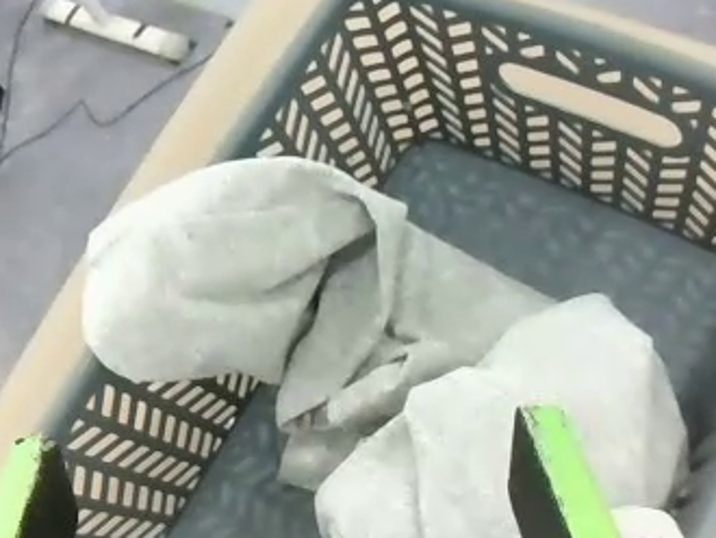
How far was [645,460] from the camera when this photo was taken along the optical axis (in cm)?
23.7

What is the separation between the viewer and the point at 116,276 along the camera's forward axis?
0.286m

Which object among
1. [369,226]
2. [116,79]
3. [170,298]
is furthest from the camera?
[116,79]

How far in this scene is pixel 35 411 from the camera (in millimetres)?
432

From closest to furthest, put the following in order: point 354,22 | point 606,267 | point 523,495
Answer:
point 523,495 < point 354,22 < point 606,267

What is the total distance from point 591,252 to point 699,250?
0.179 feet

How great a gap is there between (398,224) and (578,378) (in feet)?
0.306

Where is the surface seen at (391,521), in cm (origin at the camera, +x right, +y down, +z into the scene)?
(1.0, 7.6, 22.8)

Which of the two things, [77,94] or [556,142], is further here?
[77,94]

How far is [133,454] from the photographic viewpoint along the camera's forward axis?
33.0cm

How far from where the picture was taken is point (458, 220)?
1.318 ft

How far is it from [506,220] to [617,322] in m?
0.138

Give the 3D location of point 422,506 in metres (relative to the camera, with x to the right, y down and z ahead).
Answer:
(0.019, 0.069, 0.224)

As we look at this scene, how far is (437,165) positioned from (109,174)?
1.365 m

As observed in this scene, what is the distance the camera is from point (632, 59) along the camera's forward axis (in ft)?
0.913

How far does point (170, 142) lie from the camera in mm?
479

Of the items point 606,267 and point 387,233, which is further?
point 606,267

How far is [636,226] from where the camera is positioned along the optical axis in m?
0.374

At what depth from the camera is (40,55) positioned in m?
1.865

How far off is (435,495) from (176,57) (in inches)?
64.25

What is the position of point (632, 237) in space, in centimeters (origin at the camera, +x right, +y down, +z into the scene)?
(13.5, -1.5, 37.3)

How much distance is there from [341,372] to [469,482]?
11.3 centimetres

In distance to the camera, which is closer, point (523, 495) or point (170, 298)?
point (523, 495)
